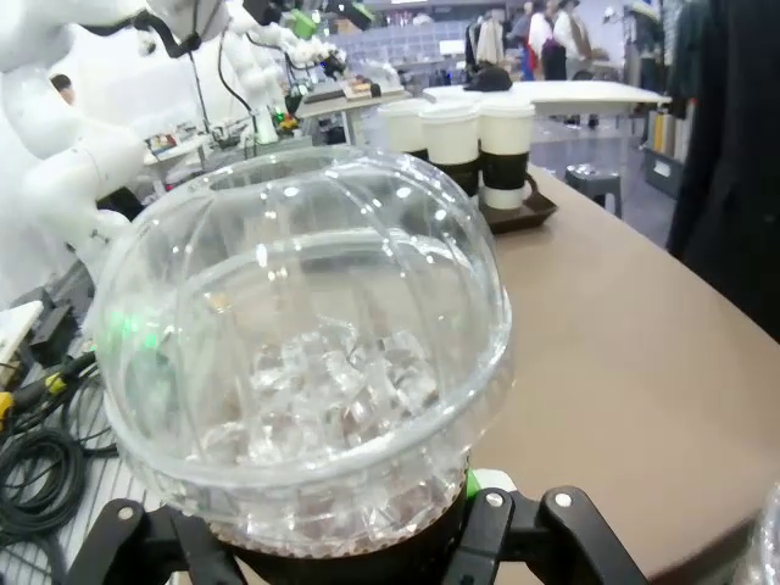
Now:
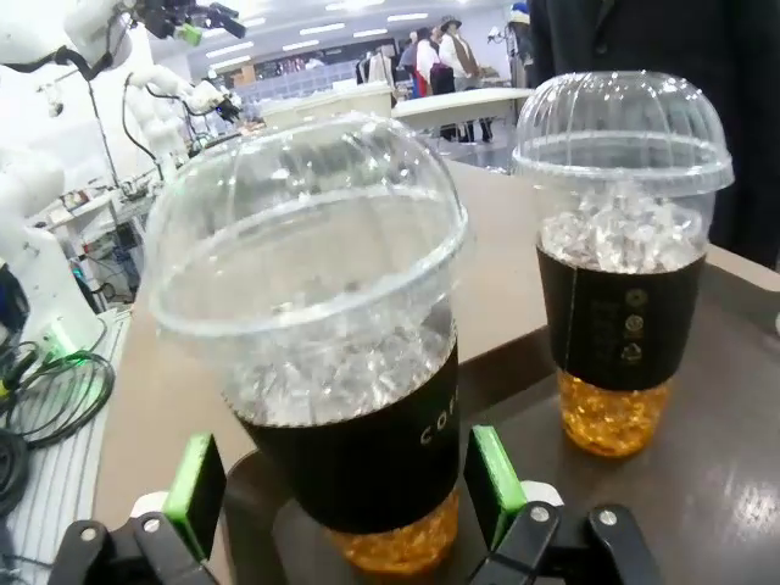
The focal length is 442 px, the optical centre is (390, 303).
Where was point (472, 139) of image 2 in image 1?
[578, 122]
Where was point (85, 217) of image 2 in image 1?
[171, 160]
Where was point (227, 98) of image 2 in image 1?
[332, 54]
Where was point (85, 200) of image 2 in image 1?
[173, 144]
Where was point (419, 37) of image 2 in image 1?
[535, 8]
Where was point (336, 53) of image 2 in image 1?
[446, 11]
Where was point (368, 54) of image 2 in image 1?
[479, 18]
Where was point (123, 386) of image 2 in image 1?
hidden
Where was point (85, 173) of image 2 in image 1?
[175, 117]
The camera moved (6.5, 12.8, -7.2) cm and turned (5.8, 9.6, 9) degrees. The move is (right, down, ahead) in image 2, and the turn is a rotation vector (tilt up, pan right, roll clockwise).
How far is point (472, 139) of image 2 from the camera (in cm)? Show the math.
In image 1: (578, 122)
Lens distortion: too large to triangulate
Estimated depth ≈ 545.9 cm
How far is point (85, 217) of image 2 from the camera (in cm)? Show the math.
In image 1: (171, 160)
Lens distortion: too large to triangulate
Estimated depth ≈ 204.2 cm
